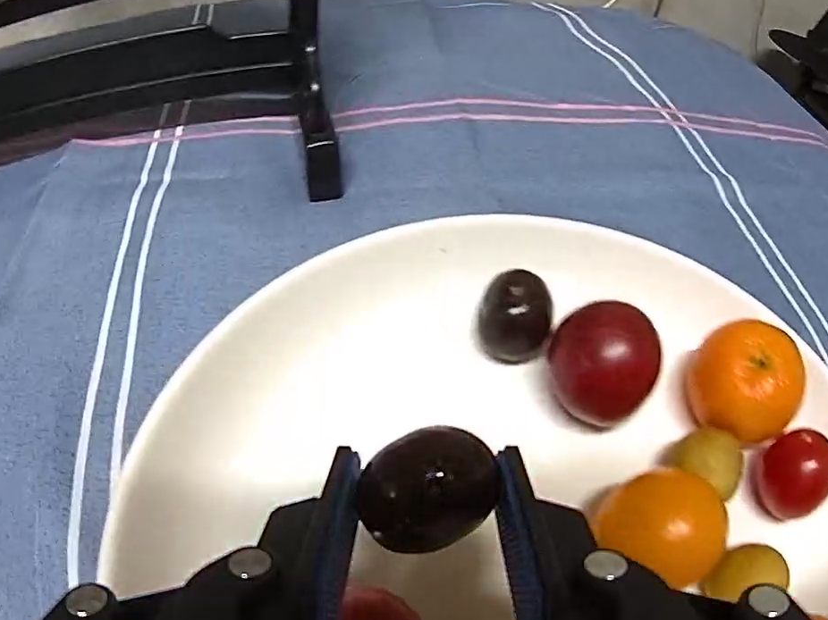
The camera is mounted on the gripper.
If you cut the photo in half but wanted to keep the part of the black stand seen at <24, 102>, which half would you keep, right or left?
left

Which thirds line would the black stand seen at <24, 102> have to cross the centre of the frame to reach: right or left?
right

